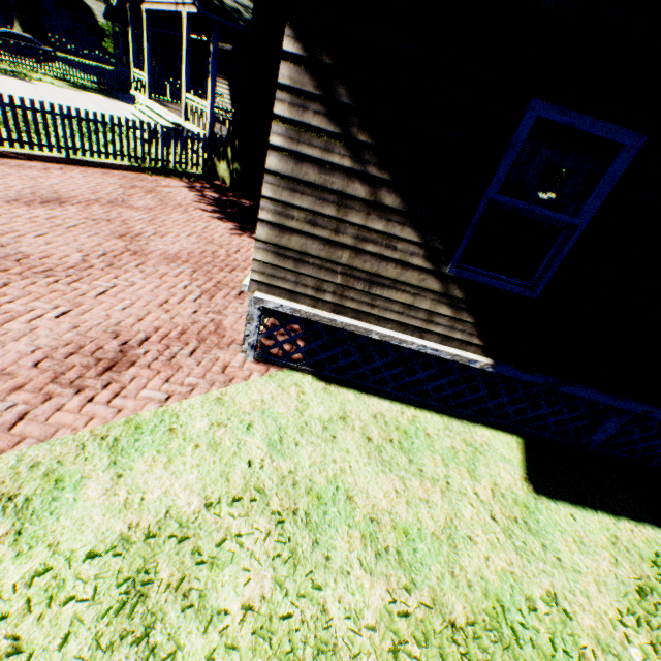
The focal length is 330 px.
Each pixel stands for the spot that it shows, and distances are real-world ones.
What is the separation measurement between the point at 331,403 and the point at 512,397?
8.10 feet

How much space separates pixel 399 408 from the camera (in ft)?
14.9

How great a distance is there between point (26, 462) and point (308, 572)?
99.5 inches

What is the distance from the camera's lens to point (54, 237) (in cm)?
579

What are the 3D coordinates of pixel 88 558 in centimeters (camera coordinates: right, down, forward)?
(-174, 163, 237)

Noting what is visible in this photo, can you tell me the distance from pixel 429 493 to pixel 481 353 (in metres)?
1.75

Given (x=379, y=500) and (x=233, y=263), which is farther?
(x=233, y=263)

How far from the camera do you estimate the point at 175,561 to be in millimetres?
2506

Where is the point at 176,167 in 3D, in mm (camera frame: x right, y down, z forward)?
(-5245, -5526, 11227)

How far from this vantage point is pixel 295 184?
10.7 ft

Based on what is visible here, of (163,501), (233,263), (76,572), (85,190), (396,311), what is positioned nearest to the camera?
(76,572)

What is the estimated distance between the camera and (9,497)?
255 cm

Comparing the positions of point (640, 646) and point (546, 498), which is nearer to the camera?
point (640, 646)

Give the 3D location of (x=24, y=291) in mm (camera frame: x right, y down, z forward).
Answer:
(-4133, -523, 4461)

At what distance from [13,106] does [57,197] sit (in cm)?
360

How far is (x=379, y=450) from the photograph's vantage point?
12.7 ft

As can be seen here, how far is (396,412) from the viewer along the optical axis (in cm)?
446

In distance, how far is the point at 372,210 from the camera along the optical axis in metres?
3.32

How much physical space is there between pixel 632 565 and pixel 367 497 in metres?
2.95

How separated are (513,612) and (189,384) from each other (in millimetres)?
3849

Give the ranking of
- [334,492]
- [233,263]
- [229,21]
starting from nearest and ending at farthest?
[334,492]
[233,263]
[229,21]

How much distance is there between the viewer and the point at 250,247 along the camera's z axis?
7.65 meters

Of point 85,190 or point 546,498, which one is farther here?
point 85,190
